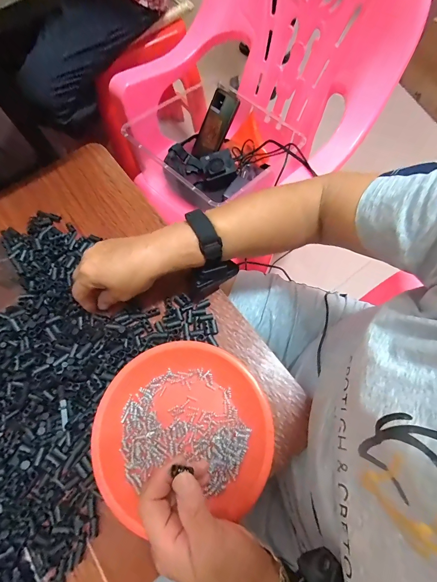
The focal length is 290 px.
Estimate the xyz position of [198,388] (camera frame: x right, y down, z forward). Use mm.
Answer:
(-25, 120, 354)

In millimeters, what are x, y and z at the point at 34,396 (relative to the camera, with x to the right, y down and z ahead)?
(-219, 125, 342)

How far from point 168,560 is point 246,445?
13.5 centimetres

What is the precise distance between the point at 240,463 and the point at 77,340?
0.247m

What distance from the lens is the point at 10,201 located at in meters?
0.472

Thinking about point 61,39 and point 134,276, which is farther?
point 61,39

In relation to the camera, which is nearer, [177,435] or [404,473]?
[404,473]

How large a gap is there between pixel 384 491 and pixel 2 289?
481 millimetres

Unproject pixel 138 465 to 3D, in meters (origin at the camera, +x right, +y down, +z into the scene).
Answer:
(-0.090, 0.198, 0.325)

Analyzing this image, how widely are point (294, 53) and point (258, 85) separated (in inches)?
4.01

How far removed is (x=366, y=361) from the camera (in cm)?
24.1

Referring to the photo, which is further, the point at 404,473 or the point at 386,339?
the point at 386,339

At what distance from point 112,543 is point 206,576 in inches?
6.40

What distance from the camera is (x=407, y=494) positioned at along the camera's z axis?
179mm

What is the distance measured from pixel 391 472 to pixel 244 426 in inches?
6.57

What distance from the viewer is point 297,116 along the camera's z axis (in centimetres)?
70.0

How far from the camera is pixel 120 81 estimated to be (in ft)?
2.040

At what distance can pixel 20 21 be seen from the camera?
0.542 m

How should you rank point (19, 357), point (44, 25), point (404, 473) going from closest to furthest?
point (404, 473) → point (19, 357) → point (44, 25)

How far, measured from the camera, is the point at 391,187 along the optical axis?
25.5 cm

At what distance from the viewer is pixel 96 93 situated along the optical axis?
0.748 m

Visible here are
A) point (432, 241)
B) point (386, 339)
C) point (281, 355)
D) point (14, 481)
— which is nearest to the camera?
point (432, 241)

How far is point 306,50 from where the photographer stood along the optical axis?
23.94 inches
